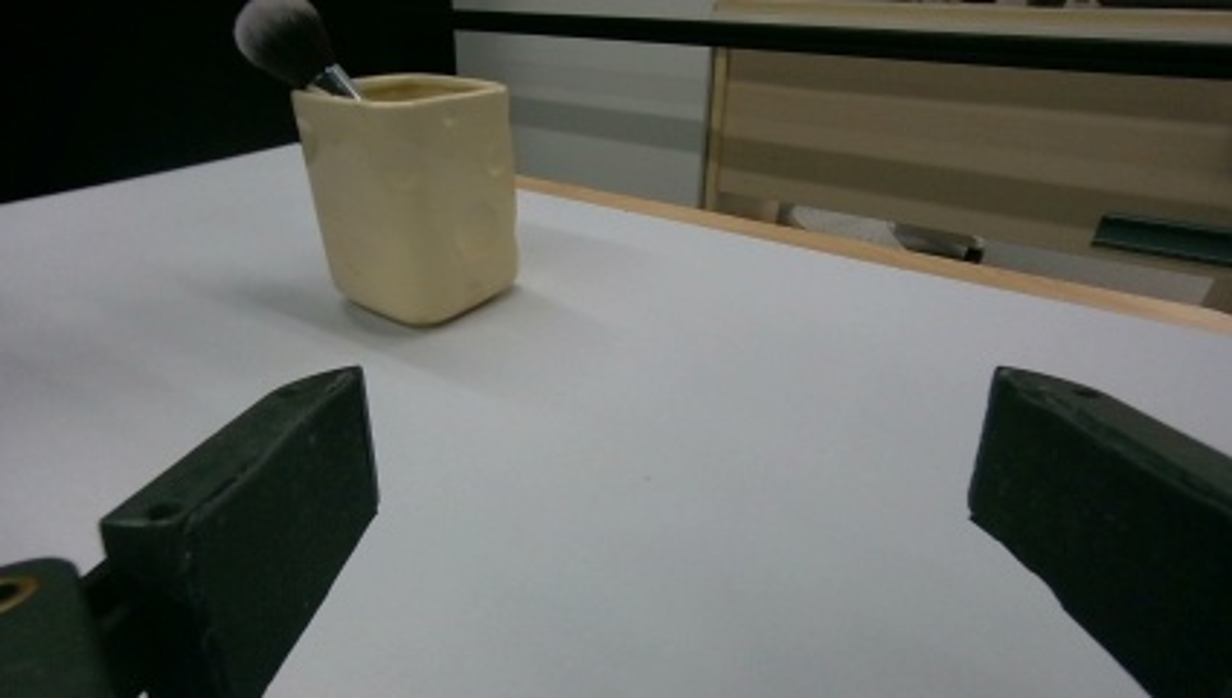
Input: Does the cup come after or before the image centre in a left-to-right scan?
Output: before
Input: Suppose a sheet of paper hides the photo's left half. Would most of the cup be hidden?
Output: yes
